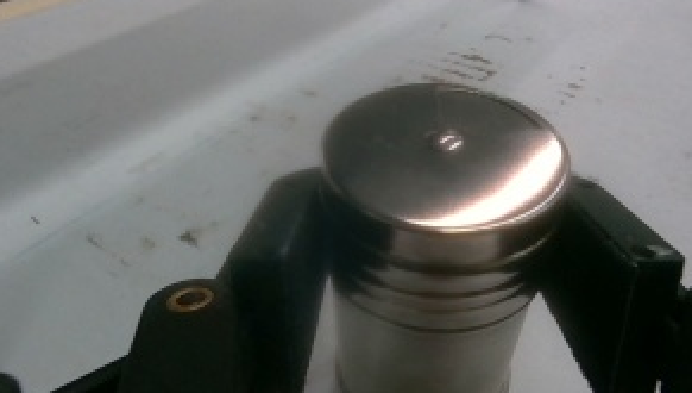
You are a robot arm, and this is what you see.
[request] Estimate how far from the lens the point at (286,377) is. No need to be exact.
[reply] ~0.07 meters
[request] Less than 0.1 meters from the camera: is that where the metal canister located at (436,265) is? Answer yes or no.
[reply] Yes
